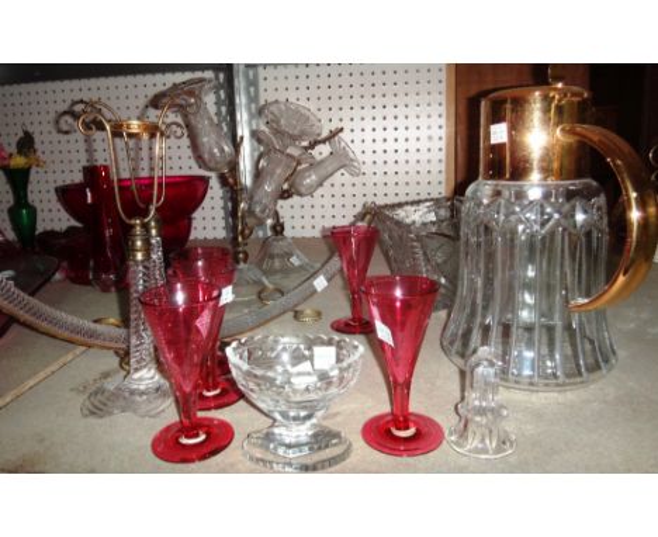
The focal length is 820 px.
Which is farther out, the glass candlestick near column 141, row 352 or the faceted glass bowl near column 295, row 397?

The glass candlestick.

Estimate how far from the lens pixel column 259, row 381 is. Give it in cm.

About 60.2 cm.

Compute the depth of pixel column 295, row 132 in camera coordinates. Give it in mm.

About 1044 mm.

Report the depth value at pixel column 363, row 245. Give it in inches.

About 32.7 in.

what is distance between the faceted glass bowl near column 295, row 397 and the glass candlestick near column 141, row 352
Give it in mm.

About 180 mm.

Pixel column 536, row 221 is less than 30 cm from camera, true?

Nope.

